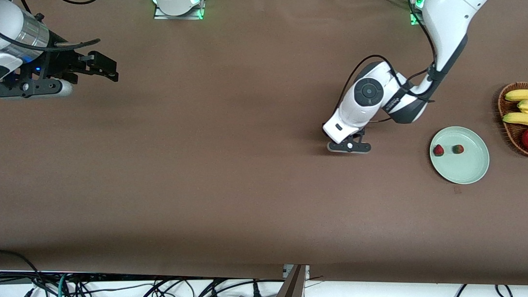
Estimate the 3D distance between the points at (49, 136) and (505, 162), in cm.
156.6
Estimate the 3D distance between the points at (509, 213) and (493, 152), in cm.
20.0
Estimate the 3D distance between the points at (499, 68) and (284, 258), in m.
1.028
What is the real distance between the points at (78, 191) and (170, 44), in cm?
60.2
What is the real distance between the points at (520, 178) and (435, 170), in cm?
28.5
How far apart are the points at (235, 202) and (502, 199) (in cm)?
86.8
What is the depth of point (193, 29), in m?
1.238
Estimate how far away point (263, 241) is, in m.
0.991
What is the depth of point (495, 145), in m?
1.088
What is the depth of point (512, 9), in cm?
126.9
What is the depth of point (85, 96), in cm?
115.1
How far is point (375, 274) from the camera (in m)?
0.961
